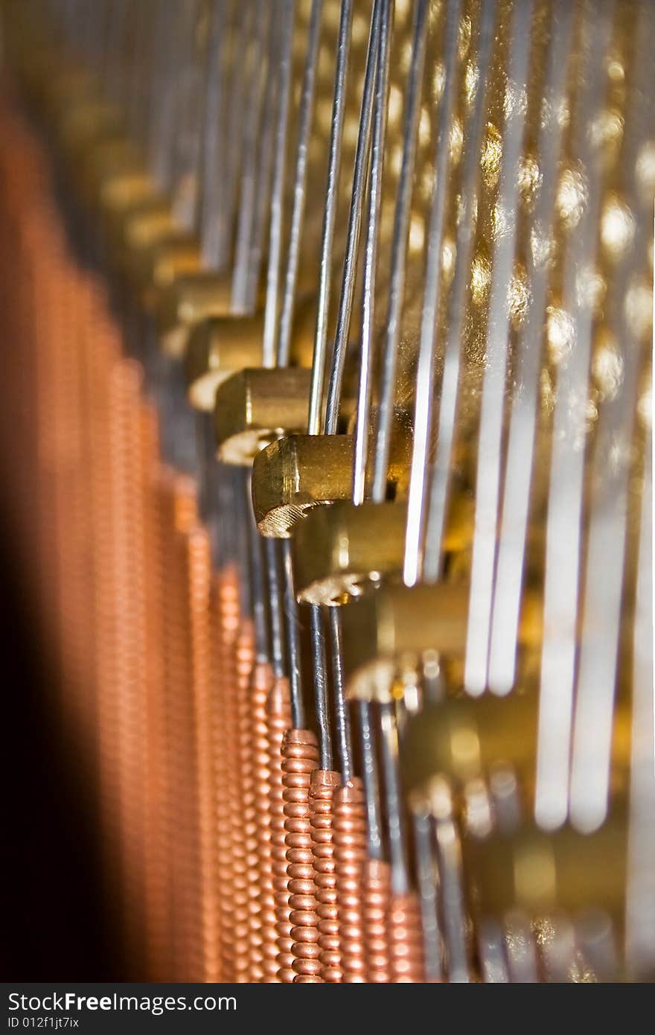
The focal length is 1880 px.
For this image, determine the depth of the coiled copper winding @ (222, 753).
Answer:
0.183 m
